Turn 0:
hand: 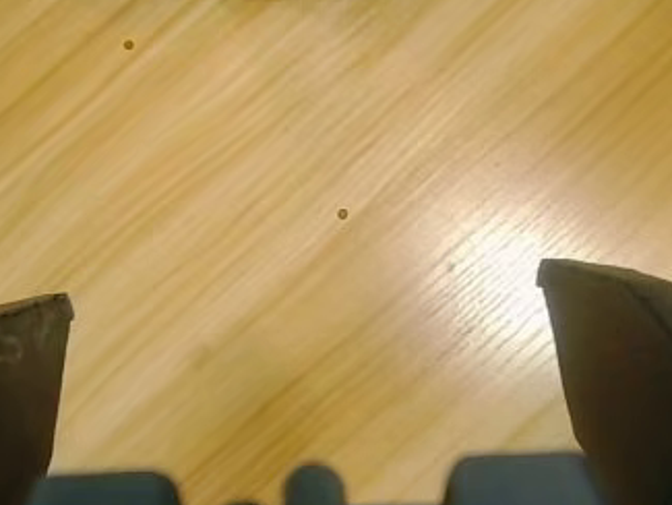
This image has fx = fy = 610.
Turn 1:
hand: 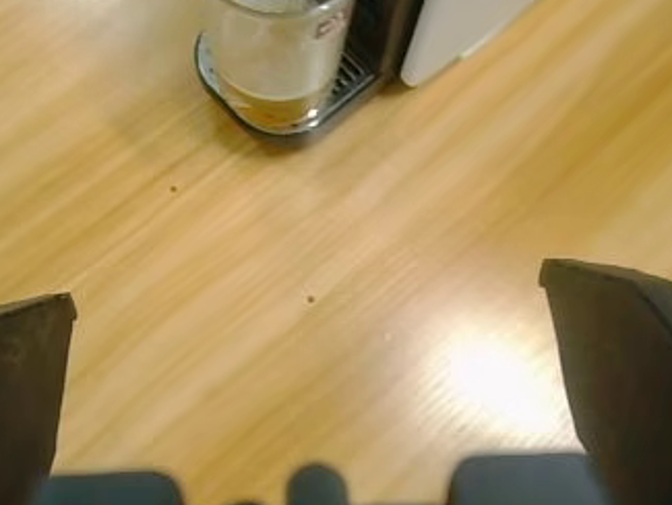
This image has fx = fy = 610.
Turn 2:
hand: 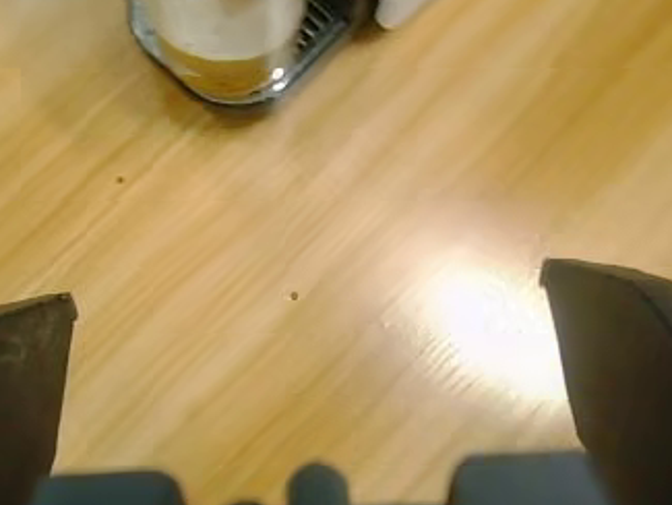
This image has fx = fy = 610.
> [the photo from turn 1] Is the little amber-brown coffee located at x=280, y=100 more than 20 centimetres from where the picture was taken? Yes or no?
yes
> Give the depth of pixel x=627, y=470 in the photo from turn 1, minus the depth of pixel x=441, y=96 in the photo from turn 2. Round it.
-23 centimetres
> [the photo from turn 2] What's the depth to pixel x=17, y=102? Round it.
about 29 centimetres
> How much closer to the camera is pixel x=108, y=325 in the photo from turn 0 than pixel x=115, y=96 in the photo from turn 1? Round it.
15 centimetres
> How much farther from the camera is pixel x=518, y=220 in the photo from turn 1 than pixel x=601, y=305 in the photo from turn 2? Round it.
26 centimetres
